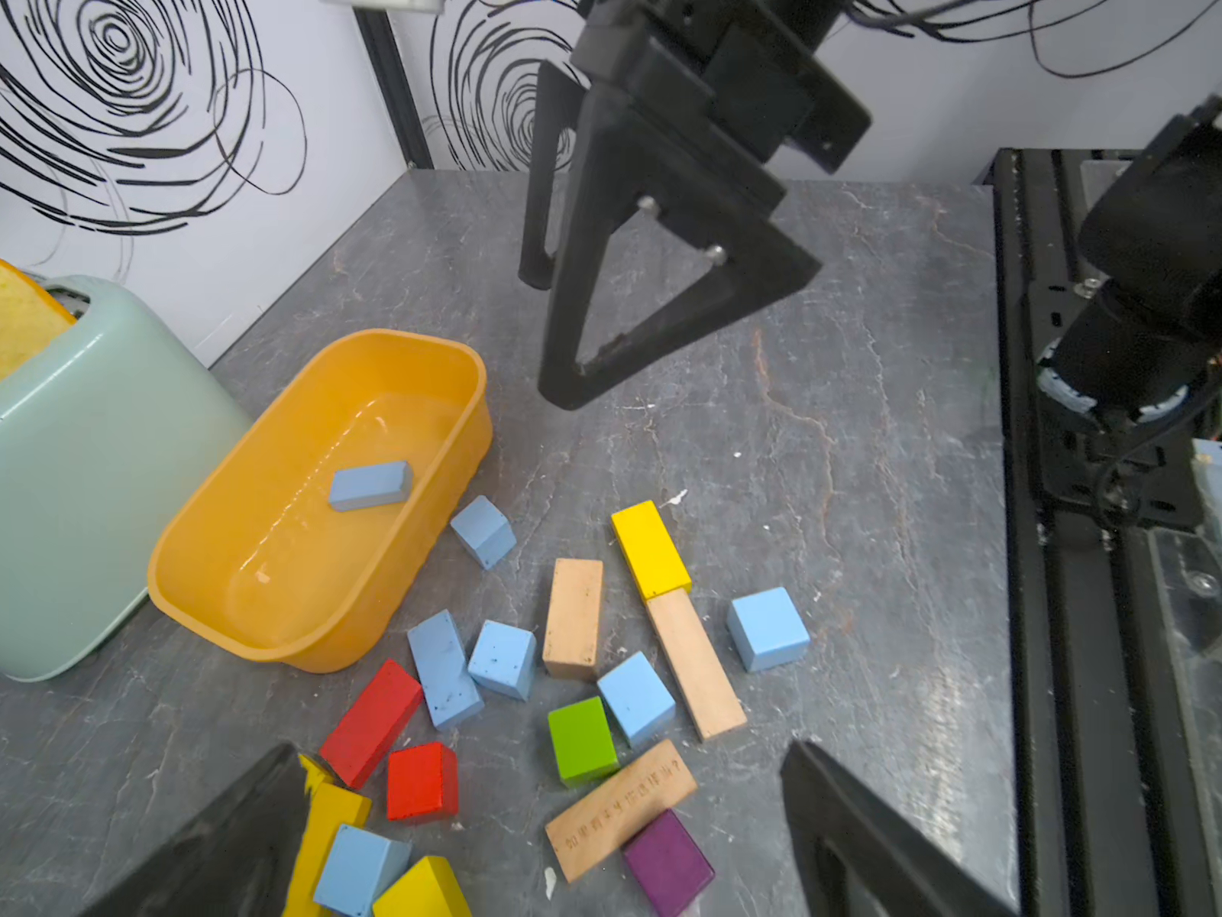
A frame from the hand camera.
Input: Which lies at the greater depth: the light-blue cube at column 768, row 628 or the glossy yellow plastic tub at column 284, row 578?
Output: the glossy yellow plastic tub
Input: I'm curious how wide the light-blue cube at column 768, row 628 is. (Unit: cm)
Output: ~3.6 centimeters
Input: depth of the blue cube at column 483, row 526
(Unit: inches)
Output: ~13.5 inches
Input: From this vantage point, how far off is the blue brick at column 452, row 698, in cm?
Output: ~29.7 centimeters
